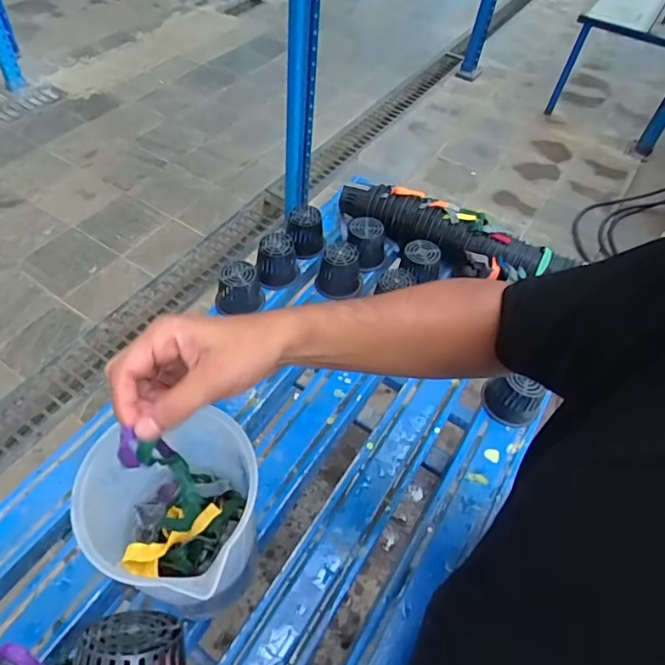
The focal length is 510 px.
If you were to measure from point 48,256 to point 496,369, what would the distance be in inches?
76.18

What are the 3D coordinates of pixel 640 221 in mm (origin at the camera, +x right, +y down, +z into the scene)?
(1342, -489, 2286)

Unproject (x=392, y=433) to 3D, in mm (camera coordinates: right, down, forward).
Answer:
(80, 134, 694)

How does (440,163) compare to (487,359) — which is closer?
(487,359)

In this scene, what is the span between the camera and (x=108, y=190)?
2.205m

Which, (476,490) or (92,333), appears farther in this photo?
(92,333)

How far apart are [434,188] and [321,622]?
2131mm

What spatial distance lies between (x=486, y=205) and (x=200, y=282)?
1379 millimetres

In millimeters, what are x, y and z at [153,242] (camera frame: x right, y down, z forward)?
(-732, -369, 2034)

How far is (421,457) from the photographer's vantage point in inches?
27.34

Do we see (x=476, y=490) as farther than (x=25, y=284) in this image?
No

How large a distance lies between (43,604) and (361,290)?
590 millimetres

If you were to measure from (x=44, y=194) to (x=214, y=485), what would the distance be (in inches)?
81.70

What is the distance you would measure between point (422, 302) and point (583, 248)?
2051 mm

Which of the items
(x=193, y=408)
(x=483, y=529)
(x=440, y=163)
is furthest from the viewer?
(x=440, y=163)

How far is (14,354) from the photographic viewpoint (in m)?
1.648

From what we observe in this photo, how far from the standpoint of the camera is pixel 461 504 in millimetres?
648

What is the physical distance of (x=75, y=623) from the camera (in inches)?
20.69

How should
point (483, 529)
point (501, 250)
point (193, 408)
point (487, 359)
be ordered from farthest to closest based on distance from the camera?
point (501, 250) > point (483, 529) > point (487, 359) > point (193, 408)

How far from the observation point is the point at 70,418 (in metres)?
1.542

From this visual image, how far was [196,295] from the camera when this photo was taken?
1906 millimetres

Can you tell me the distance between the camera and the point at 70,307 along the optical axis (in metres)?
1.798

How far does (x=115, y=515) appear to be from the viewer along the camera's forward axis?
49.8 centimetres
